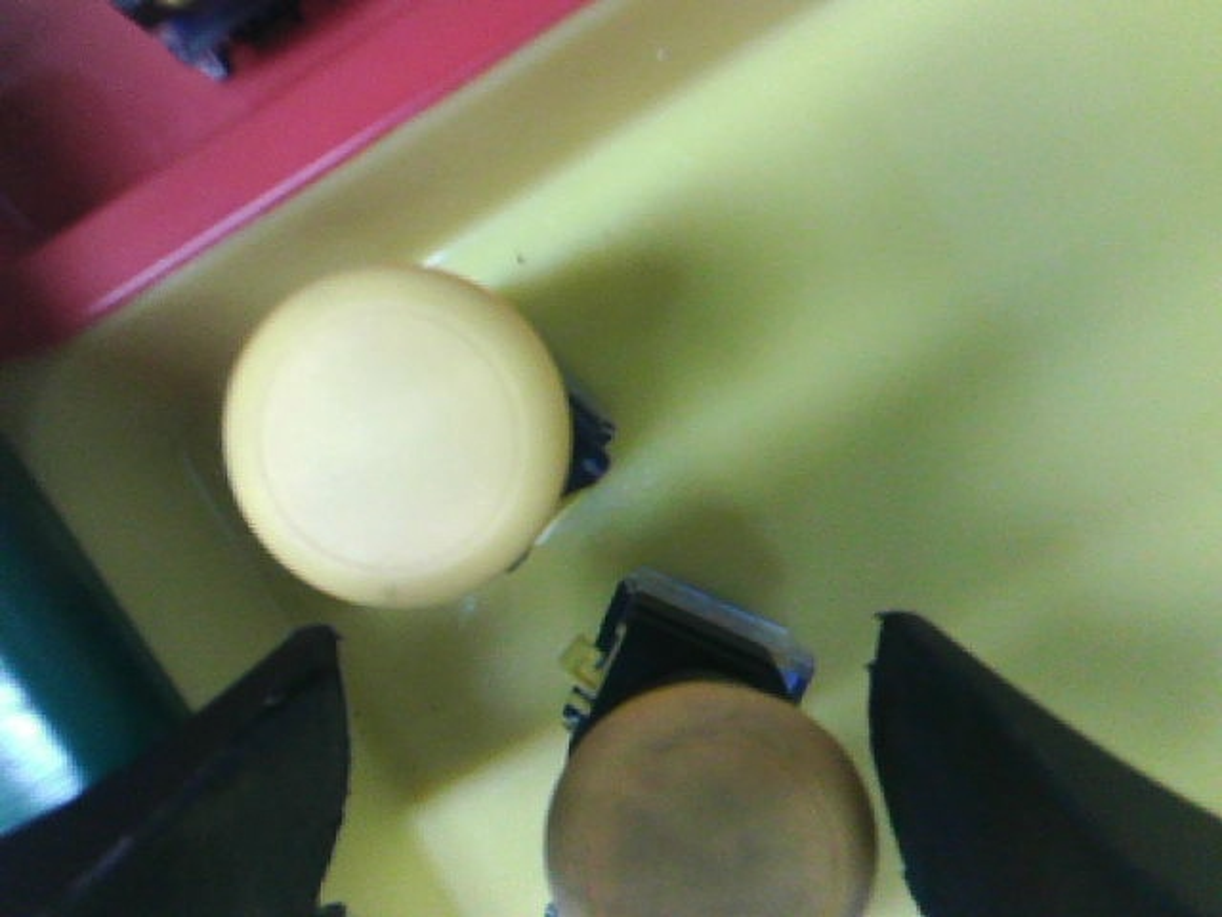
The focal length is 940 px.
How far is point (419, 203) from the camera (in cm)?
16.8
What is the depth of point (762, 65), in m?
0.177
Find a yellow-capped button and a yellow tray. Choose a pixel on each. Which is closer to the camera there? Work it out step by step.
Yellow-capped button: pixel (401, 428), depth: about 10.5 cm
Yellow tray: pixel (875, 262), depth: about 17.9 cm
Depths: 10.5 < 17.9
Answer: yellow-capped button
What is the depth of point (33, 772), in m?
0.117
